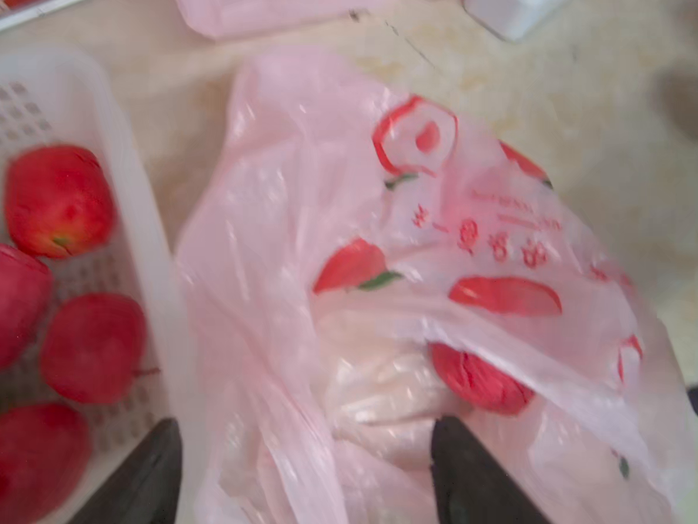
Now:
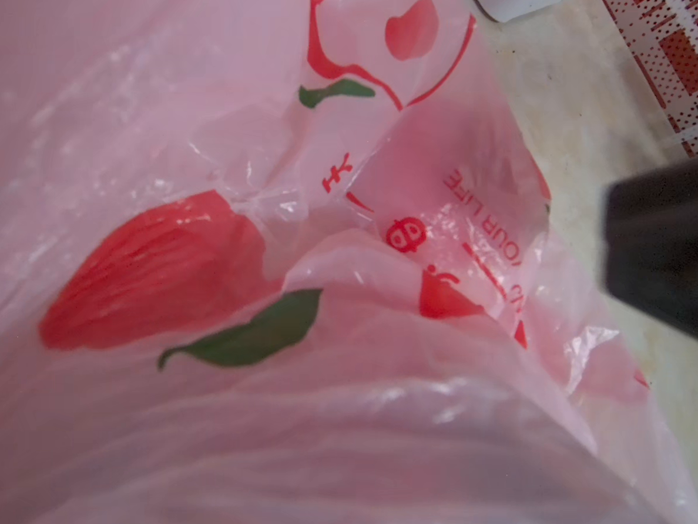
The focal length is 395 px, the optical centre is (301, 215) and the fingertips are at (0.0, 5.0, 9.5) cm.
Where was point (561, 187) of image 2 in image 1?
[590, 147]
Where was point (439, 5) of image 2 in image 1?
[438, 121]
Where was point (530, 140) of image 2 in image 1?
[555, 121]
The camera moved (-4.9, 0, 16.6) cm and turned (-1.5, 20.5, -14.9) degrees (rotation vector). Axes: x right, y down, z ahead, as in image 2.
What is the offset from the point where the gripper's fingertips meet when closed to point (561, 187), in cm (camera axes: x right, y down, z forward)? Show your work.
Same point in image 1: (590, 147)
Lens distortion: small
With the camera's turn undone = (590, 147) rotated by (1.5, -20.5, 14.9) degrees = (421, 196)
Parallax in x = 421 - 561 = -140 px
Pixels from centre = 421 - 301 = 120 px
Depth = (focal length * move right - pixels from centre * move ahead) / parallax = (395 * (-4.9) - 120 * 16.6) / (-140) = (-1935.5 - 1992) / (-140) = -3927.5 / (-140) = 28.1 cm
Right of the camera = (x - centre x) * depth / focal length = (561 - 301) * 28.1 / 395 = 18.5 cm
Down from the camera = (y - centre y) * depth / focal length = (187 - 215) * 28.1 / 395 = -2.0 cm
From the fingertips = (right, down, depth) - fingertips = (18.5, -2.0, 28.1) - (0.0, 5.0, 9.5) = (18.5, -7.0, 18.6) cm
Would closing now pinch that exact spot? no
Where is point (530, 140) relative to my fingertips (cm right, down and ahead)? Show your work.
Same point in image 1: (555, 121)
Lens distortion: small
With the camera's turn undone = (555, 121) rotated by (1.5, -20.5, 14.9) degrees = (402, 167)
Parallax in x = 402 - 530 = -128 px
Pixels from centre = 402 - 301 = 101 px
Depth = (focal length * move right - pixels from centre * move ahead) / parallax = (395 * (-4.9) - 101 * 16.6) / (-128) = (-1935.5 - 1676.6) / (-128) = -3612.1 / (-128) = 28.2 cm
Right of the camera ~ 16.3 cm
Down from the camera ~ -5.0 cm
From the fingertips = (right, down, depth) - fingertips = (16.3, -5.0, 28.2) - (0.0, 5.0, 9.5) = (16.3, -10.0, 18.7) cm
Would closing now pinch that exact spot? no
